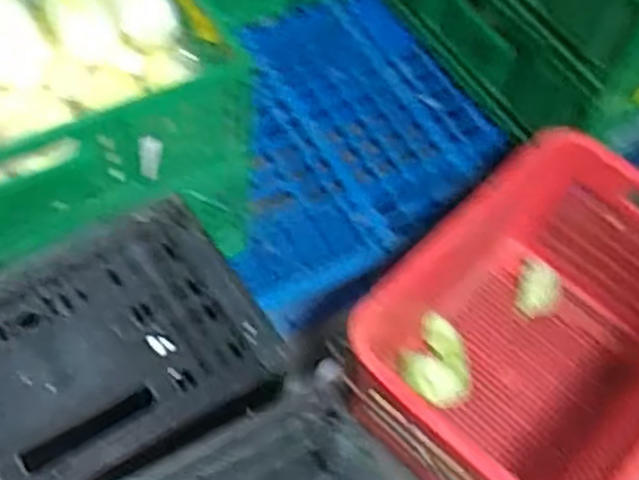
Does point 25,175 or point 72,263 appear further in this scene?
point 25,175

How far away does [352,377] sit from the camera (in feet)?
3.64

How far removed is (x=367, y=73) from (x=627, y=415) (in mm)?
795

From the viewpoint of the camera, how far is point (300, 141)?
1472 mm

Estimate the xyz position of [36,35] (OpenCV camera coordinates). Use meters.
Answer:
(-0.371, -0.267, 1.028)

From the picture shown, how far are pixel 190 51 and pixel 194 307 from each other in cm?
46.2

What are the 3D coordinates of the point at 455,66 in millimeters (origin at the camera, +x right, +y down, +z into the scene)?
(265, -337, 1540)

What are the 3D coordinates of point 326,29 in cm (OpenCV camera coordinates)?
(1.4, -42.1, 159.0)

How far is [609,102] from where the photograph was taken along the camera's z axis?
1329 millimetres

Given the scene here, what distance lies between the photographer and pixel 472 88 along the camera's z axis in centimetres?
152.3

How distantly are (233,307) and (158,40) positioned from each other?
1.631 feet

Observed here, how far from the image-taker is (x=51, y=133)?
2.854 ft

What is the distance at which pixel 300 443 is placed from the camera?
0.65 m

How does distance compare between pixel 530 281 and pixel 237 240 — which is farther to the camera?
pixel 530 281

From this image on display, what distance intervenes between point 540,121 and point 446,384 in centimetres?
51.3

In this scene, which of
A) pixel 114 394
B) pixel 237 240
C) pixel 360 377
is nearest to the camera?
pixel 114 394

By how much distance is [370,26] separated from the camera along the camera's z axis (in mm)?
1580

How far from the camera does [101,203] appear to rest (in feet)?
3.32

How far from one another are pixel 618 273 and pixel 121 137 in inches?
37.27

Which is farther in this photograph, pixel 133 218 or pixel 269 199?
pixel 269 199

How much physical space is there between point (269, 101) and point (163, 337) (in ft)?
2.62

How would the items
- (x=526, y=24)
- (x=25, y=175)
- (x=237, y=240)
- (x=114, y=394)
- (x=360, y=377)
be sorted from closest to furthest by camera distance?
1. (x=114, y=394)
2. (x=25, y=175)
3. (x=360, y=377)
4. (x=237, y=240)
5. (x=526, y=24)

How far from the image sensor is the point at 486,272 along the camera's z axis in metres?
1.51
